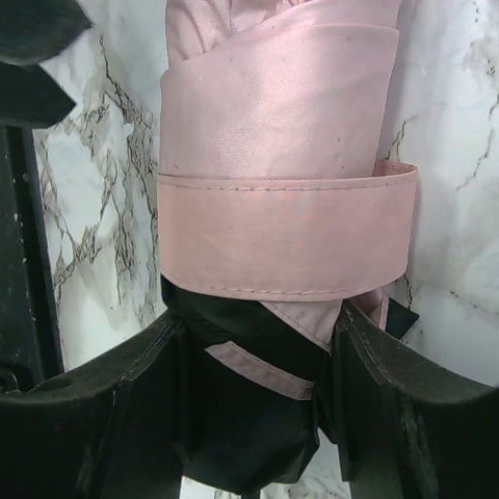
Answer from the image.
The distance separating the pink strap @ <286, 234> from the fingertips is 6 centimetres.
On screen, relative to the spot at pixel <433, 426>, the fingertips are higher.
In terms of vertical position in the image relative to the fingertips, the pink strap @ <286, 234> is further up.
